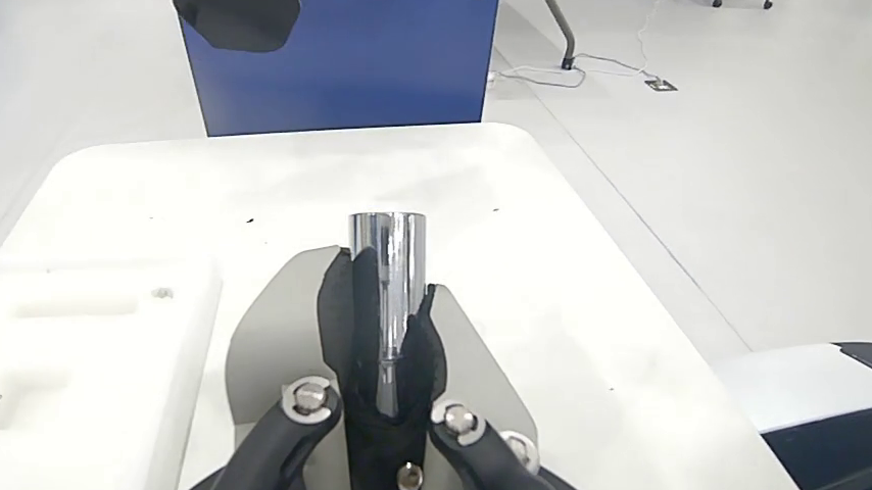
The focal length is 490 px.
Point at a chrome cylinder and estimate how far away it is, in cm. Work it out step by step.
Pixel: (389, 281)
Endpoints: (387, 212), (387, 415)
Span in pixels = 415 - 212 = 203 px
Physical span ≈ 4.7 cm
Distance = focal length * physical span / span in pixels = 490 * 4.7 / 203 = 11.3 cm
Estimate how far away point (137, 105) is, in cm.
207.0
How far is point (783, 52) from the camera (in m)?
2.722
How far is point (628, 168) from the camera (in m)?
1.794
